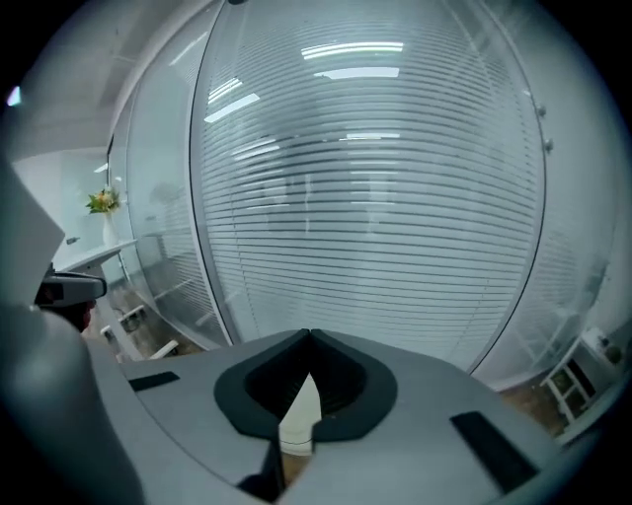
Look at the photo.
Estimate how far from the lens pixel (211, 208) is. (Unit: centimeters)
37.4 centimeters
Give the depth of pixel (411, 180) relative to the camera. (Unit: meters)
0.222 meters
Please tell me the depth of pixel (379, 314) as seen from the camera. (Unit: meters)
0.329 meters
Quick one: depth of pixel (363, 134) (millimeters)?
217 millimeters
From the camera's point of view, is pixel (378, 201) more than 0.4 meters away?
No
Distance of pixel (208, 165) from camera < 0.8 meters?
Yes
